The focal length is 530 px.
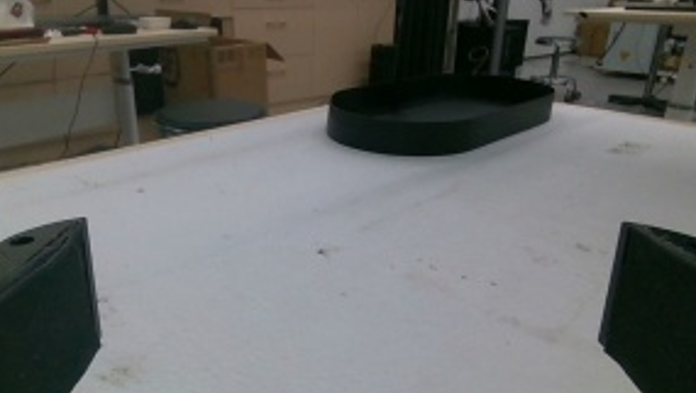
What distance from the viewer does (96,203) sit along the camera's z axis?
341 millimetres

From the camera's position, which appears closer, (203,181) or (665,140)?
(203,181)

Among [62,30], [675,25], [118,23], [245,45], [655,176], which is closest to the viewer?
[655,176]

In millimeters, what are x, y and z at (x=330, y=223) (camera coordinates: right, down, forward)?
(-12, 17, 331)

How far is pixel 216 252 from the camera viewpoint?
286 millimetres

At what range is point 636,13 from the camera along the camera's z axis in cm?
195.5

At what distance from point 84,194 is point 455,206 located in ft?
0.847

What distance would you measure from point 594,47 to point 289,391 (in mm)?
4229

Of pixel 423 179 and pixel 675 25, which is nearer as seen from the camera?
pixel 423 179

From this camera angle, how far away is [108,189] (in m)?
0.367

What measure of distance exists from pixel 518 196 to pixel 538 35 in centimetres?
398.8

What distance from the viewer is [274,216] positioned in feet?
1.108

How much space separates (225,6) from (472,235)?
251.2 cm

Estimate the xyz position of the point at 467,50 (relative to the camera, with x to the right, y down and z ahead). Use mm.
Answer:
(803, -999, 3750)

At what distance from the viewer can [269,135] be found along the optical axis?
0.513 meters

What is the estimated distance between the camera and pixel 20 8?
1.579m

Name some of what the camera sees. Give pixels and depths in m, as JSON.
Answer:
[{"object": "tray", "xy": [438, 130], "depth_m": 0.459}]

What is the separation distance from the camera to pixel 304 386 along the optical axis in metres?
0.193
